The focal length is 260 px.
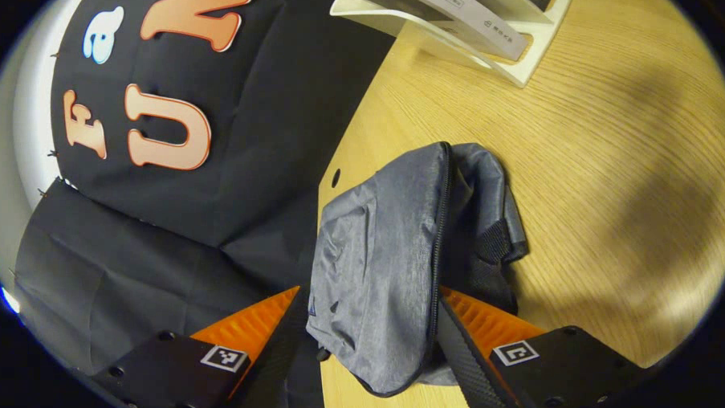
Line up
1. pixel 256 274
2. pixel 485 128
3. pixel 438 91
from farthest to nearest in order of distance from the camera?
1. pixel 256 274
2. pixel 438 91
3. pixel 485 128

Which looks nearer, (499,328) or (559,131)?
(499,328)

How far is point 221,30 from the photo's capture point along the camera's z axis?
1.410 feet

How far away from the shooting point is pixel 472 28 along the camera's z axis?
0.165 m

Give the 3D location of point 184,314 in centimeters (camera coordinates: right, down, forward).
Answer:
(-64.6, 47.6, 69.4)

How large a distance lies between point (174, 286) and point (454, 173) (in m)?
1.043

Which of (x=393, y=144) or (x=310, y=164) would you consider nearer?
(x=393, y=144)

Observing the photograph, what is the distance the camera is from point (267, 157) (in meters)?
0.757

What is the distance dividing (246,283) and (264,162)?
0.550 metres

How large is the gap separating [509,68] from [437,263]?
219 mm

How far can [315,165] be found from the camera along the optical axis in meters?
0.819

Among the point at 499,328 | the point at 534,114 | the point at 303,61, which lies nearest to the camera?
the point at 499,328

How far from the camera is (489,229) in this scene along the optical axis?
0.169m

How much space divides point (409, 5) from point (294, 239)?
3.316 ft

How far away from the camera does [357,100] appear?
2.233ft

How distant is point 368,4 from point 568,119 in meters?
0.334

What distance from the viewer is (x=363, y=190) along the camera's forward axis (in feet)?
1.205

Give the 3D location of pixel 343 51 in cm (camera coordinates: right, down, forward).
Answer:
(-5.0, -45.1, 56.4)

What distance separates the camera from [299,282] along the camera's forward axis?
0.998 m

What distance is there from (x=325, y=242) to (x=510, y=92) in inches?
15.01

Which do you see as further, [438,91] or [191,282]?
[191,282]

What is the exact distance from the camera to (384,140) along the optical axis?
0.453 meters

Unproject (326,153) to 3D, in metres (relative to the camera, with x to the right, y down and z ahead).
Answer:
(-0.115, -0.182, 0.792)
